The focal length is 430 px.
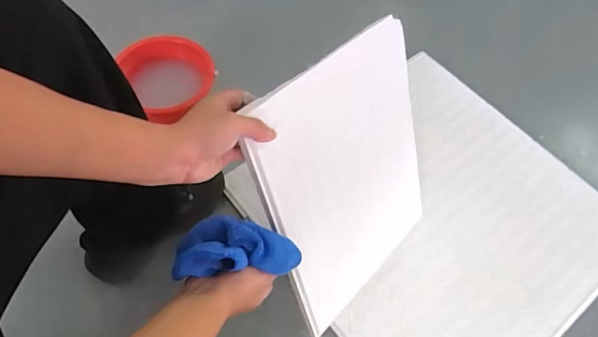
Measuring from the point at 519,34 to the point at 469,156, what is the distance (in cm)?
150.4

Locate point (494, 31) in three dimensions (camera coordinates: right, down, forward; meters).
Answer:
(0.917, -0.643, 2.077)

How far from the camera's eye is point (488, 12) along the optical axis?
201.1cm

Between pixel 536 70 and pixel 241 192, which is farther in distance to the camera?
pixel 536 70

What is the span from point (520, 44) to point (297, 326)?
195.3 centimetres

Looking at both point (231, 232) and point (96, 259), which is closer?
point (231, 232)

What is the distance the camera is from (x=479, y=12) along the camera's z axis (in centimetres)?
201.0

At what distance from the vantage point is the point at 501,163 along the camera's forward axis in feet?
2.902

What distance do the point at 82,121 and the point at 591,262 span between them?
2.755 feet

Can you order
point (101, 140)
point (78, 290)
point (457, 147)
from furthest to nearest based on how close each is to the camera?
point (457, 147) → point (78, 290) → point (101, 140)

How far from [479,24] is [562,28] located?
378mm

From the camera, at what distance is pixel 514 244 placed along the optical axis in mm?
804

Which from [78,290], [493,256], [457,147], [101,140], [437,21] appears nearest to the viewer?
[101,140]

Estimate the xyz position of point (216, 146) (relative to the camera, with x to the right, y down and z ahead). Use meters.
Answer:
(-0.079, -0.021, 0.413)

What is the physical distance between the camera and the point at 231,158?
1.549 ft

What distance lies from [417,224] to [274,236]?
41.0 centimetres

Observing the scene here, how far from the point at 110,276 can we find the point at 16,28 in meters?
0.440

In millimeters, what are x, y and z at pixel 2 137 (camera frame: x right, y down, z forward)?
(-237, -25, 337)

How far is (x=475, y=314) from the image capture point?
73.5cm

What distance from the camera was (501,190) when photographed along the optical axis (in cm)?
85.7

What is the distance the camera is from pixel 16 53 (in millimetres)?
434

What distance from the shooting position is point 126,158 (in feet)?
1.271

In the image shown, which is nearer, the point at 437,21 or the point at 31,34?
the point at 31,34
